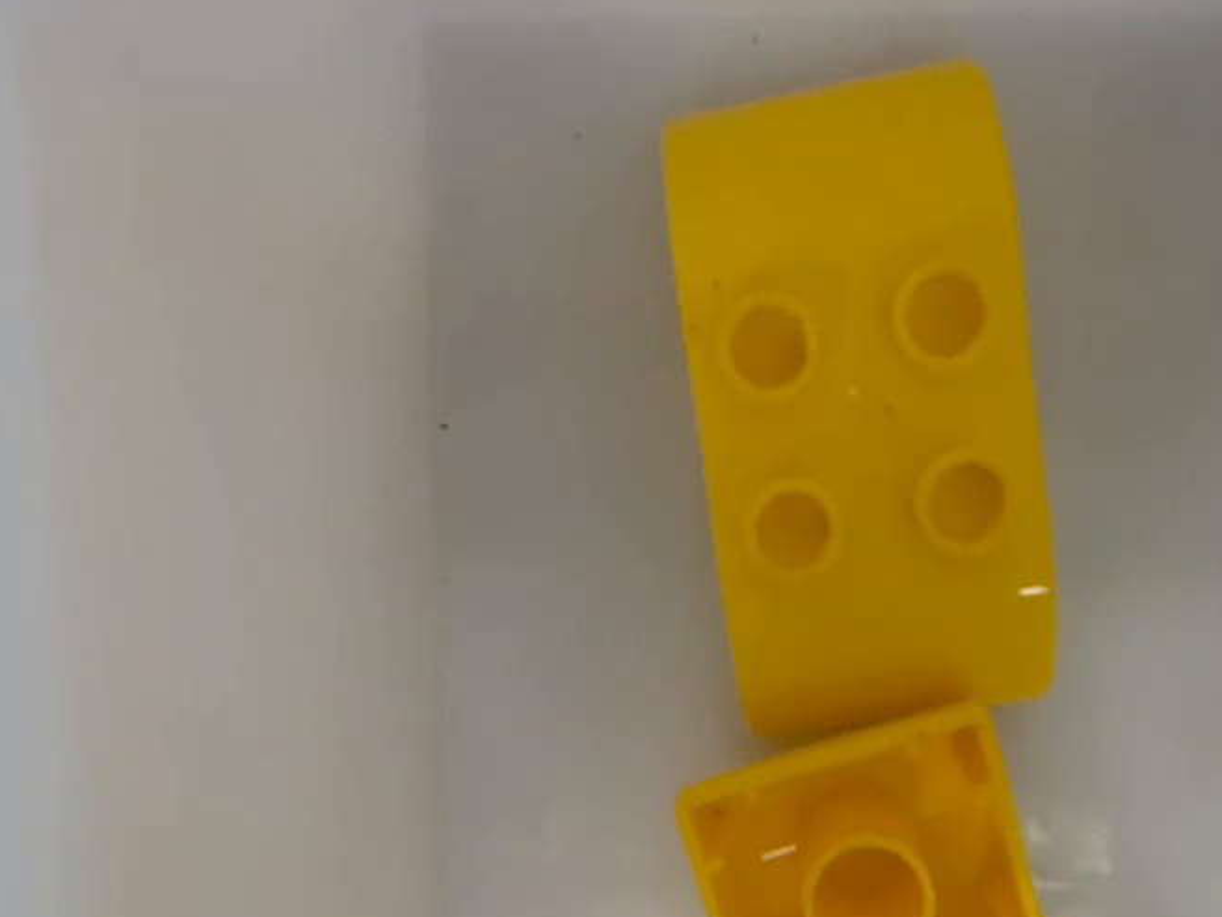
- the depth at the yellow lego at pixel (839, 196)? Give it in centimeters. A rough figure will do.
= 12
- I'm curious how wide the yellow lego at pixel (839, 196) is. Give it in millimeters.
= 31
